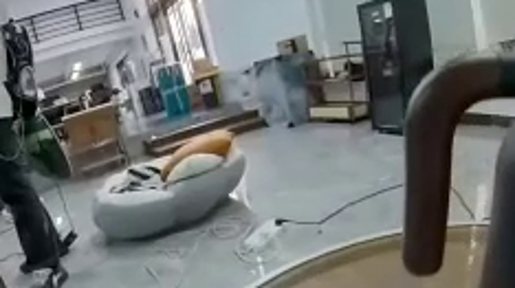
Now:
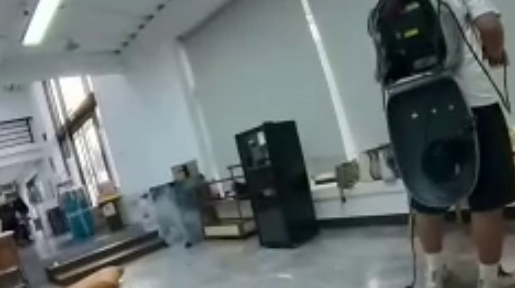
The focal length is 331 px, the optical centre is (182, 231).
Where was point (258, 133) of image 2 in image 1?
[384, 4]
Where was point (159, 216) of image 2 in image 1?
[261, 93]
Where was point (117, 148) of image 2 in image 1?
[216, 22]
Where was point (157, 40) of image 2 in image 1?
out of view
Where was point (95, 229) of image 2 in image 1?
[191, 107]
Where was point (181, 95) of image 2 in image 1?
out of view
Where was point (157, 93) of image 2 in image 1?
out of view
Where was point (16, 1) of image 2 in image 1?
out of view
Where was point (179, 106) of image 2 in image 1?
out of view
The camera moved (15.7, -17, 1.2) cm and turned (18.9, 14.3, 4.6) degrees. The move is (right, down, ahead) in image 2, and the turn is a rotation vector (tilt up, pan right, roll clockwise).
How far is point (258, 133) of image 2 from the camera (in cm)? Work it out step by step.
Match in image 1: (384, 4)
Lens distortion: too large to triangulate
Estimated depth ≈ 266.0 cm
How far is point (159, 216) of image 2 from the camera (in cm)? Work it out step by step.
Match in image 1: (261, 93)
Lens distortion: too large to triangulate
Estimated depth ≈ 435.0 cm
